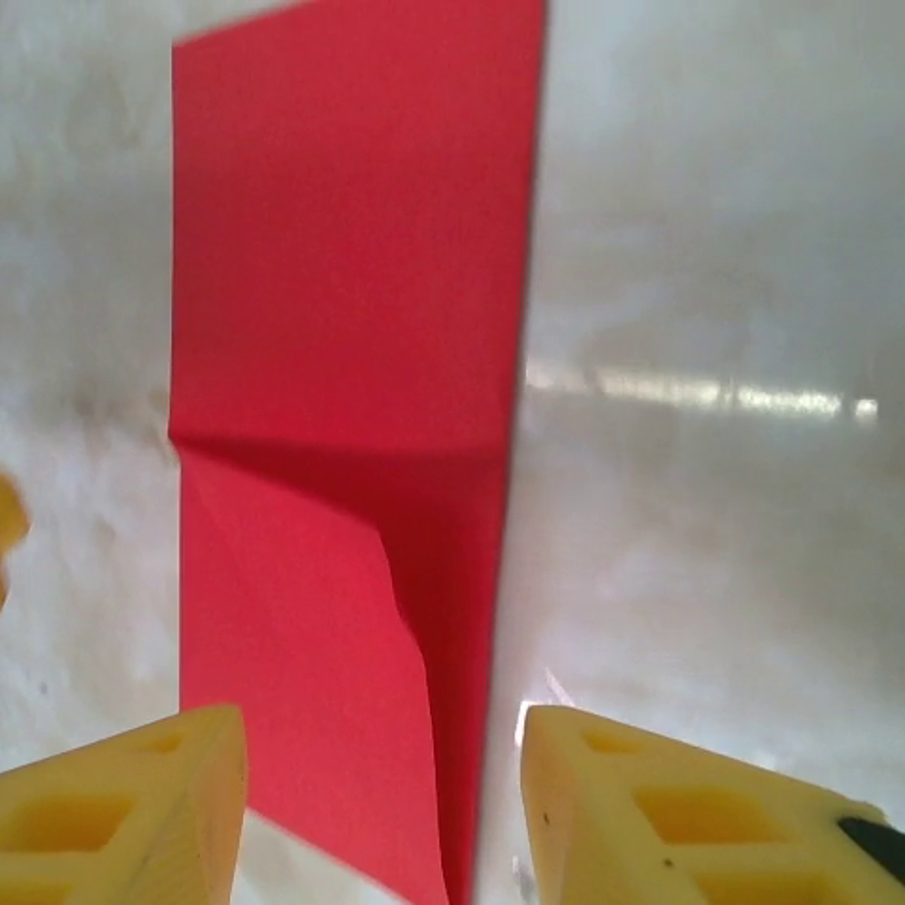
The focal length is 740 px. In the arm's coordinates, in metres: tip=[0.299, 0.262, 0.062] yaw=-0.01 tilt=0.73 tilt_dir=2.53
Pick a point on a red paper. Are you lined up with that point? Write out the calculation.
Red paper: pixel (357, 132)
Going straight down, the gripper lands at: (555, 636)
Error right in the image ≈ -0.043 m
Error up in the image ≈ 0.099 m
Image right, in the arm's axes = (cos(yaw), sin(yaw)) = (cos(-0.01), sin(-0.01)) = (1.000, -0.010)
Image up, in the arm's axes = (-sin(yaw), cos(yaw)) = (0.010, 1.000)
Move = error right · image right + error up · image up = -0.043 · (1.000, -0.010) + 0.099 · (0.010, 1.000) = (-0.042, 0.099) m
New position = tip + move = (0.299, 0.262) + (-0.042, 0.099) = (0.257, 0.361) m
Distance to move = √((-0.042)² + 0.099²) = 0.108 m
Lined up (within 0.02 m)? 0.108 ≥ 0.02, so no
